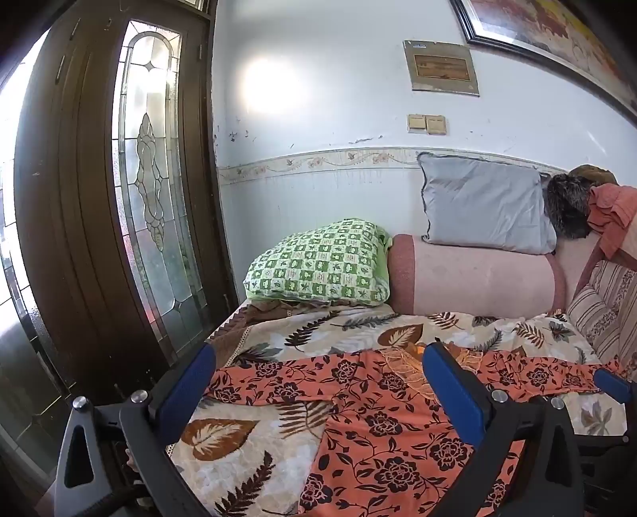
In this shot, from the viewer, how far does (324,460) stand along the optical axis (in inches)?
12.68

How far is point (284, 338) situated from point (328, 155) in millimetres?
817

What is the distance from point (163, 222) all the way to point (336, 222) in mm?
759

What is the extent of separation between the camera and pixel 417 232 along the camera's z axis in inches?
39.83

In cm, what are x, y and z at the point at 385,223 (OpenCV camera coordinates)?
(31.3, -22.6, 105.2)

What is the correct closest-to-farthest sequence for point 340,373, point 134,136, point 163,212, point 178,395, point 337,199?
point 178,395 → point 340,373 → point 134,136 → point 163,212 → point 337,199

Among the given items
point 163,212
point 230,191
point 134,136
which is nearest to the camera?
point 134,136

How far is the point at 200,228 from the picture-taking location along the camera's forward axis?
1.09 metres

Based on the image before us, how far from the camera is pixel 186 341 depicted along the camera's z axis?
101.6 cm

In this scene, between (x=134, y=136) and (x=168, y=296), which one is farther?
(x=168, y=296)

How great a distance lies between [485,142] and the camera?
767mm

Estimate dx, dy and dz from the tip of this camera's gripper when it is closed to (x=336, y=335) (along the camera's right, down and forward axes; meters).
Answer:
(0.059, 0.148, 0.574)

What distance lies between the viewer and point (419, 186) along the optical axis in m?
0.94

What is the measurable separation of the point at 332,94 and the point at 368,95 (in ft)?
0.56

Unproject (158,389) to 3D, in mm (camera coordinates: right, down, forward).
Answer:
(-56, 41, 65)

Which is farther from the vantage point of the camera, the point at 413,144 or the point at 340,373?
the point at 413,144

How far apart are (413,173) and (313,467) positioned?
42.05 inches

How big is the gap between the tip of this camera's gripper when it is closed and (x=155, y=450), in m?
0.10

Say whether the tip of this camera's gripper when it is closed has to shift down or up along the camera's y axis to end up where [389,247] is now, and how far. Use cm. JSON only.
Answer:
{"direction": "up", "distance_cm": 14.1}

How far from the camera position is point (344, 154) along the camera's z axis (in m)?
1.00

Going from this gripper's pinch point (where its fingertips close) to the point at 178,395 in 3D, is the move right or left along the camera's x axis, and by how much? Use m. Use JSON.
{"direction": "left", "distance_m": 0.049}

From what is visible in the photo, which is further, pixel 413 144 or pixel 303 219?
pixel 303 219

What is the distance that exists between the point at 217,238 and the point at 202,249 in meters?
0.12

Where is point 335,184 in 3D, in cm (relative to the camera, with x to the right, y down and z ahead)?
(8.5, -41.0, 106.6)

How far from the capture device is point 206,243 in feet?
3.70

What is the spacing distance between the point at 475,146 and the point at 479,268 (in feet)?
1.81

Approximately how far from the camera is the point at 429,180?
2.769 ft
